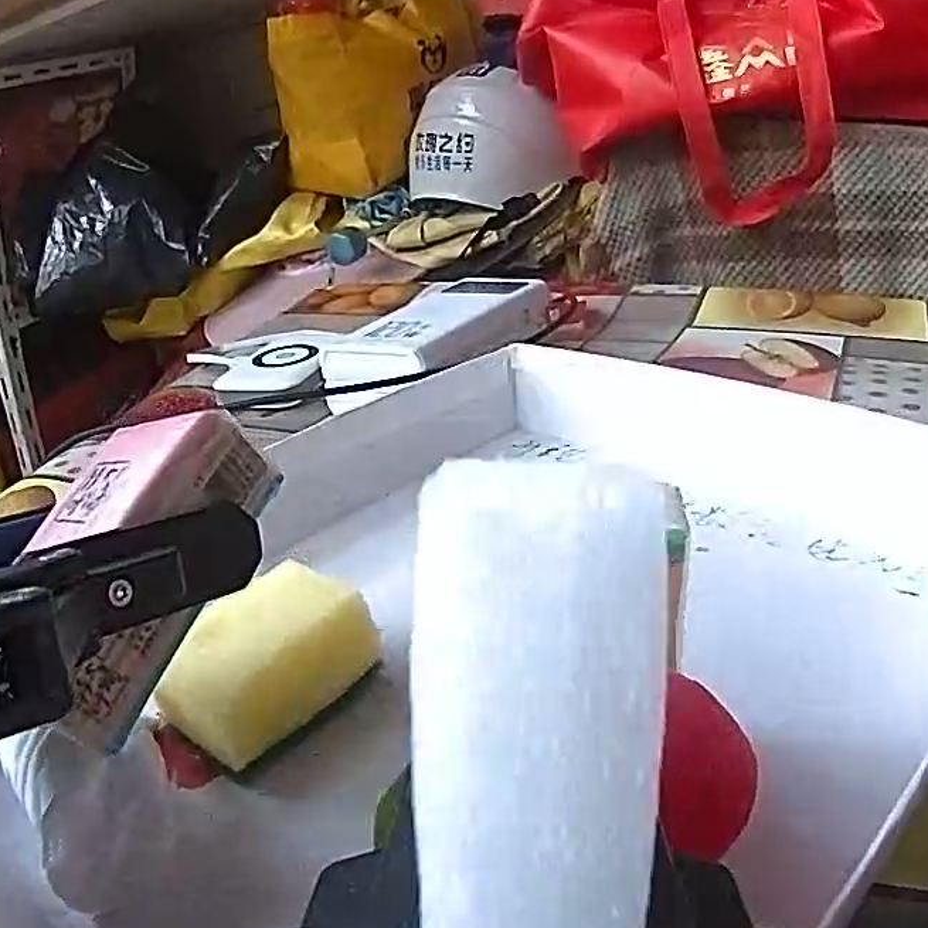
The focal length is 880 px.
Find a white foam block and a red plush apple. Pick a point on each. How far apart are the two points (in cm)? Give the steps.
White foam block: at (539, 590), depth ≈ 7.0 cm
Red plush apple: at (713, 813), depth ≈ 15.7 cm
Difference in the image plane ≈ 5.6 cm
Depth difference = 15.7 − 7.0 = 8.7 cm
Total distance = √(difference in the image plane² + depth difference²) = √(5.6² + 8.7²) = 10.3 cm
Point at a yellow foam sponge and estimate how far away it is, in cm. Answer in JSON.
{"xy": [271, 653], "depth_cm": 22.5}
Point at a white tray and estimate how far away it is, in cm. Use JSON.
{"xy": [862, 551], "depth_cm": 29.6}
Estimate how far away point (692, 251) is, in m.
0.718
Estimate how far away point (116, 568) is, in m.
0.143
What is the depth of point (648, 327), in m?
0.549
